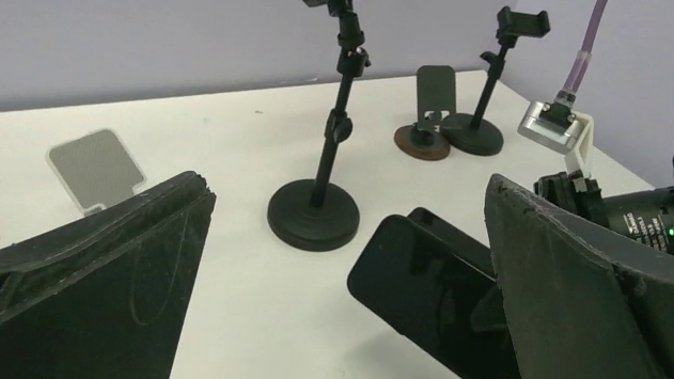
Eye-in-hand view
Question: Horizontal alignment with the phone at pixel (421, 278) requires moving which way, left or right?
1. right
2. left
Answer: 1.

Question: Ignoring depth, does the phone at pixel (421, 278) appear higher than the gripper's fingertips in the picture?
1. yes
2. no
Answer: 2.

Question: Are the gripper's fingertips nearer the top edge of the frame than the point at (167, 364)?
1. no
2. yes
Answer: 2.

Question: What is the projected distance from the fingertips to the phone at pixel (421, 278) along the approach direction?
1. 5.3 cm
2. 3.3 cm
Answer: 1.

